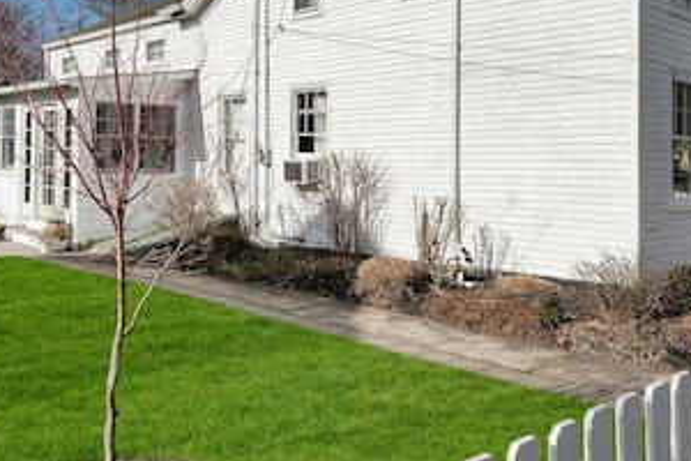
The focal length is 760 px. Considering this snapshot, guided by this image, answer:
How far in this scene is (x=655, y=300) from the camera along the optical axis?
7832 mm

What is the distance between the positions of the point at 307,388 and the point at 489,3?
668 cm

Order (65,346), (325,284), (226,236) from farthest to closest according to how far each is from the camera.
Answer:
1. (226,236)
2. (325,284)
3. (65,346)

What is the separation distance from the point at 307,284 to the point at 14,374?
4569 mm

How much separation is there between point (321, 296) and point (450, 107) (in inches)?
131

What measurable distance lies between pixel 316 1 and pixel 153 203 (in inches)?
180

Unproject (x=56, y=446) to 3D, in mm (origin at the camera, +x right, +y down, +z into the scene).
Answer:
(-1628, 1200, 4533)

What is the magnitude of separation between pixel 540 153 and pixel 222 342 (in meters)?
5.07

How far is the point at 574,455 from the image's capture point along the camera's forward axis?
74.5 inches

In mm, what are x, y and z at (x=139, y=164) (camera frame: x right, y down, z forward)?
(-1122, -368, 4183)

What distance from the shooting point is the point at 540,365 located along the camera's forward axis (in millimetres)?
6322

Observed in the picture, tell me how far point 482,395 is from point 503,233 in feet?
16.9

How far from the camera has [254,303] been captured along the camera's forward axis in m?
9.16

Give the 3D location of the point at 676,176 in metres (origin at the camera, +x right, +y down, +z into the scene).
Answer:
(4.38, -0.72, 9.87)

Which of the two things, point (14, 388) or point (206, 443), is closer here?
point (206, 443)

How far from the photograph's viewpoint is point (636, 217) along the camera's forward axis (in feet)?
29.5

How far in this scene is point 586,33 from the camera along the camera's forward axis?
366 inches

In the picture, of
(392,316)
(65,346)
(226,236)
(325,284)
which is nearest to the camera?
(65,346)

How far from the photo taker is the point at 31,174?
15377mm

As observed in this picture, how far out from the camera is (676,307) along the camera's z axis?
829cm

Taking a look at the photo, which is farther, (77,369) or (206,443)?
(77,369)

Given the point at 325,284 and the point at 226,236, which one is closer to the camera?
the point at 325,284

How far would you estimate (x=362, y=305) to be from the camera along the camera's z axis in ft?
30.0
